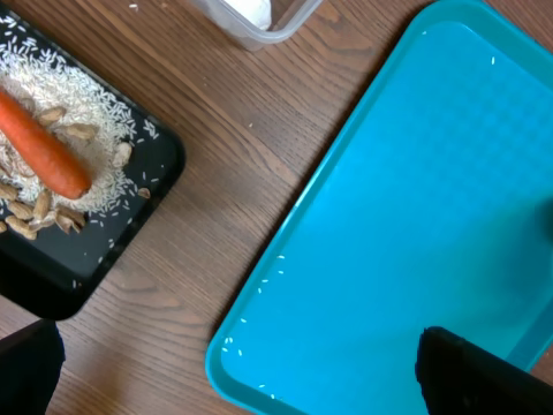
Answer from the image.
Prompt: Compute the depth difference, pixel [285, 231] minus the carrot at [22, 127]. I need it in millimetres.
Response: 75 millimeters

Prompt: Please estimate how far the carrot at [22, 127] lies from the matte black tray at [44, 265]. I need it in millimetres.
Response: 122 millimeters

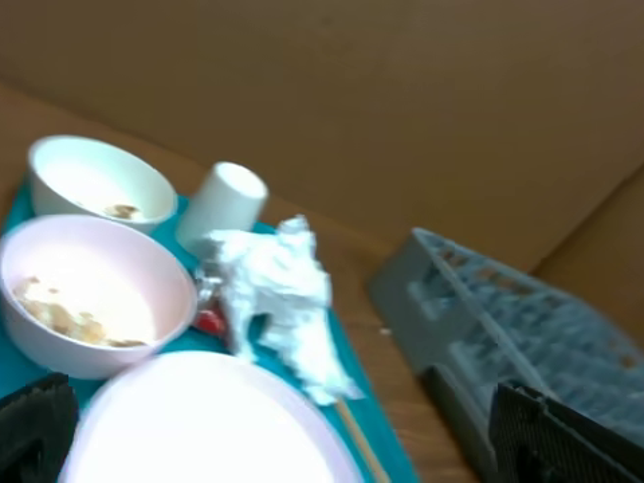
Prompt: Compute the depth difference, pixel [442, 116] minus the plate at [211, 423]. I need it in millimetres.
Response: 421 millimeters

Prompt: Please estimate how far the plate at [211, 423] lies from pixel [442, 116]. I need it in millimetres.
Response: 585 millimeters

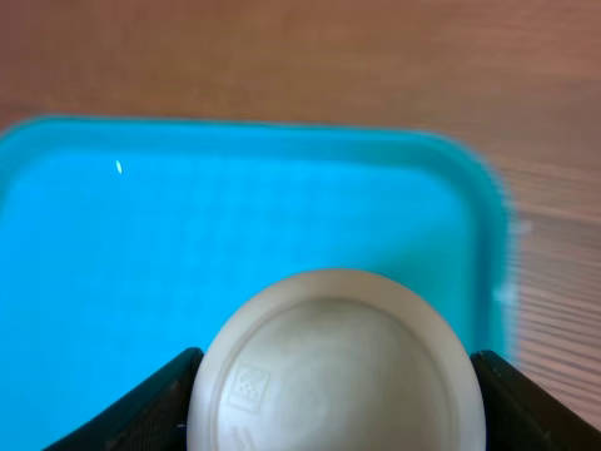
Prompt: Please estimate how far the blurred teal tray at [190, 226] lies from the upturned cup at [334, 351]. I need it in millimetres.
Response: 174 millimeters

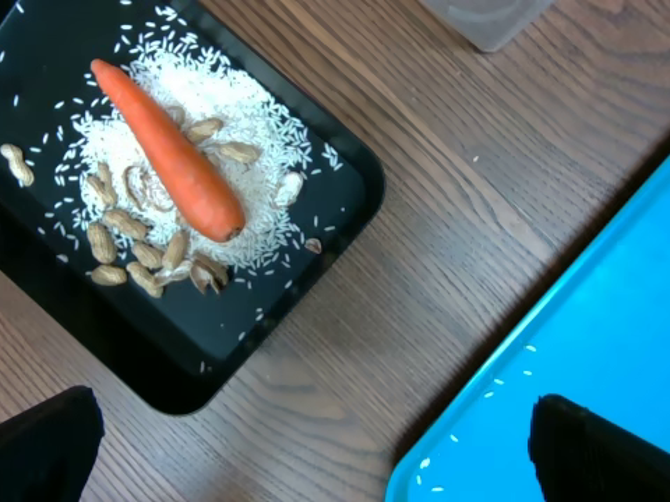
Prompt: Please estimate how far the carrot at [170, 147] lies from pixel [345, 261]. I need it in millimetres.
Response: 118 millimeters

